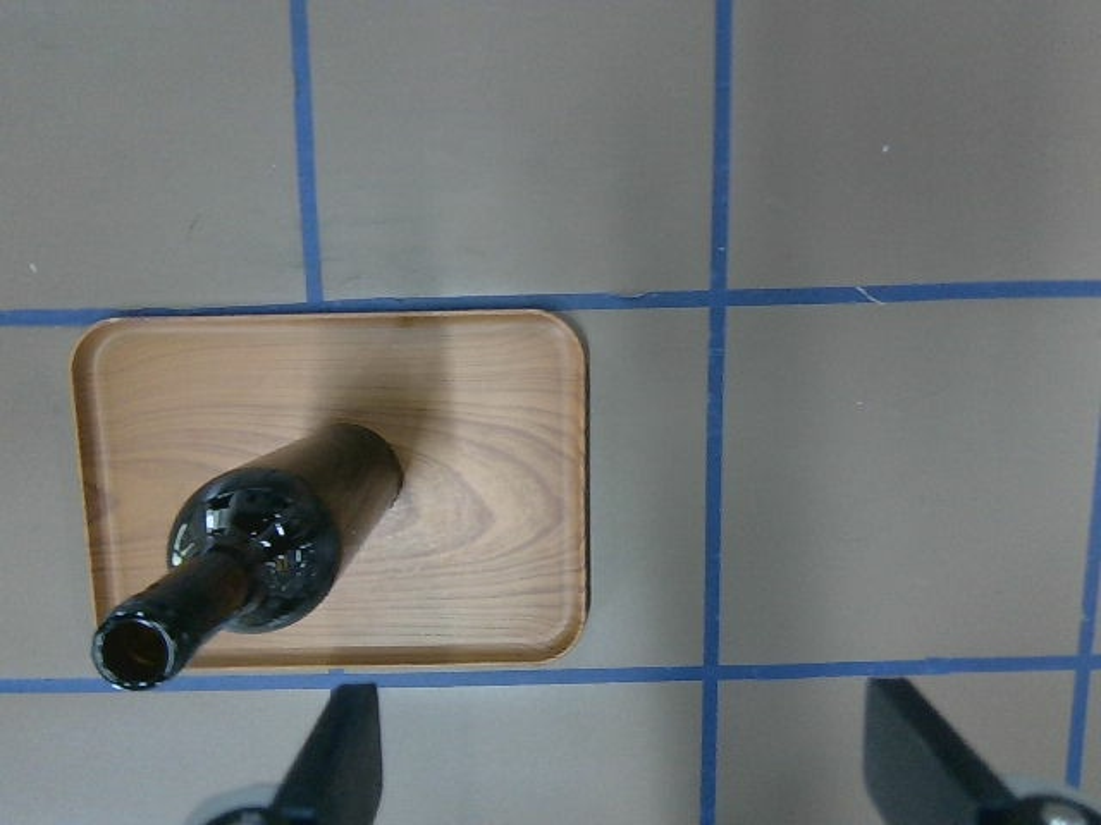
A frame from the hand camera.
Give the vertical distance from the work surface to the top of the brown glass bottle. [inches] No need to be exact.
It reaches 10in.
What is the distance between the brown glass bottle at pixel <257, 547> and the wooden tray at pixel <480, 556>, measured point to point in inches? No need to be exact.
I'd say 8in.
